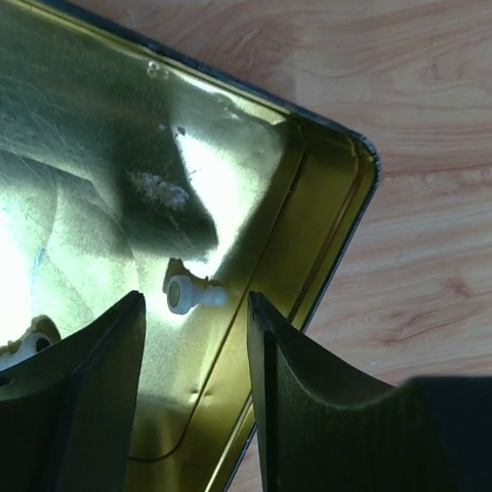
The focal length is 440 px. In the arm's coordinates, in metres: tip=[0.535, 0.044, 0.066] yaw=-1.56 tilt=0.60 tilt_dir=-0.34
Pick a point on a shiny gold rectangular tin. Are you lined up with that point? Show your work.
Shiny gold rectangular tin: pixel (26, 156)
Going straight down, the gripper lands at: (183, 274)
Error right in the picture ≈ -0.053 m
Error up in the picture ≈ 0.047 m
Picture right, in the arm's axes = (cos(yaw), sin(yaw)) = (cos(-1.56), sin(-1.56)) = (0.011, -1.000)
Picture up, in the arm's axes = (-sin(yaw), cos(yaw)) = (1.000, 0.011)
Move = error right · picture right + error up · picture up = -0.053 · (0.011, -1.000) + 0.047 · (1.000, 0.011) = (0.046, 0.054) m
New position = tip + move = (0.535, 0.044) + (0.046, 0.054) = (0.581, 0.098) m
Distance to move = √(0.046² + 0.054²) = 0.071 m
Lined up (within 0.02 m)? 0.071 ≥ 0.02, so no
